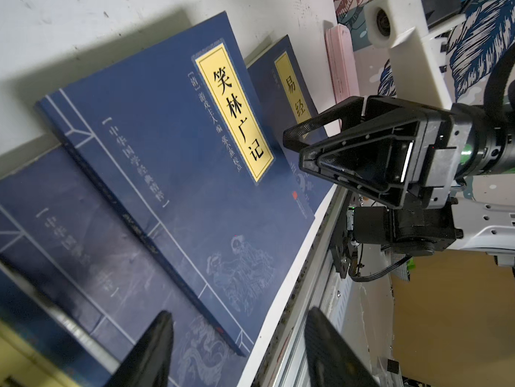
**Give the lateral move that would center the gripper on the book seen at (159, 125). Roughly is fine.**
4 centimetres left

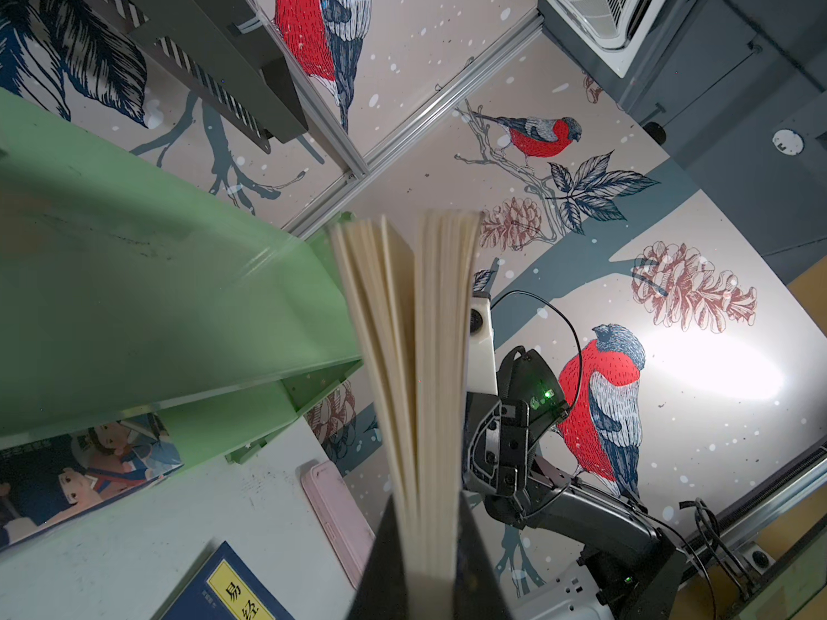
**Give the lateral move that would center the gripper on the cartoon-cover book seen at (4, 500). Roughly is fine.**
23 centimetres left

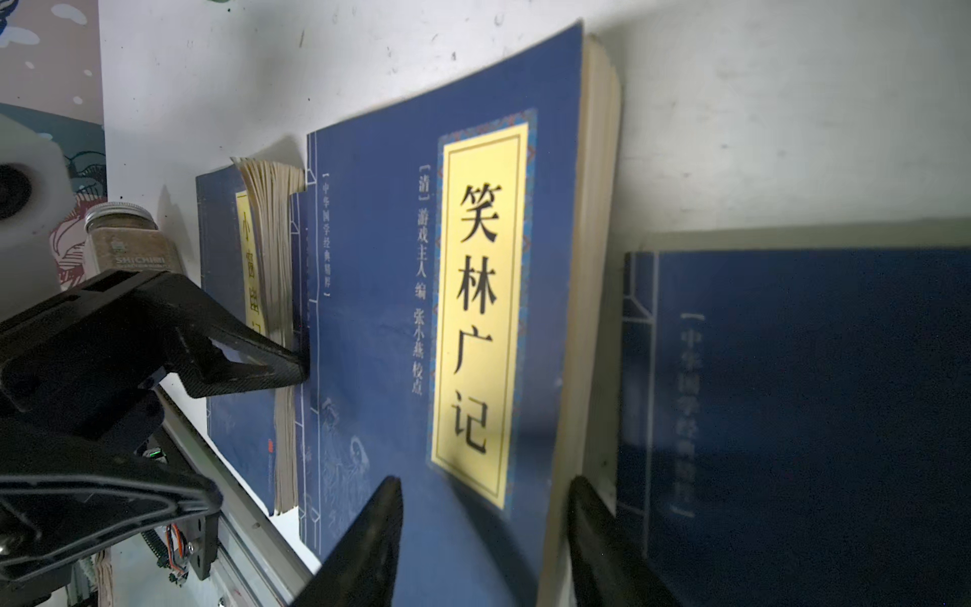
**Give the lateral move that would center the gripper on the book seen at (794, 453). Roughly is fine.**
7 centimetres right

